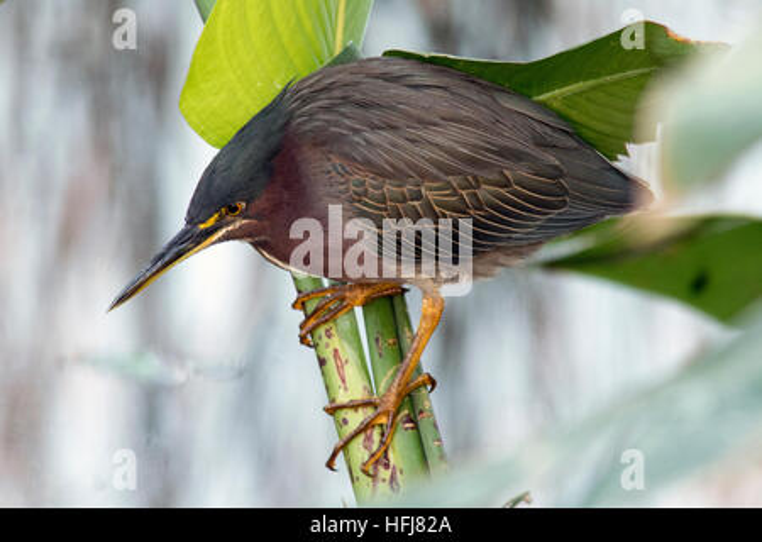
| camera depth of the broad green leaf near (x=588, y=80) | 612 mm. |
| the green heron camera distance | 627 mm. |
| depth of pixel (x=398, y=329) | 604 mm. |
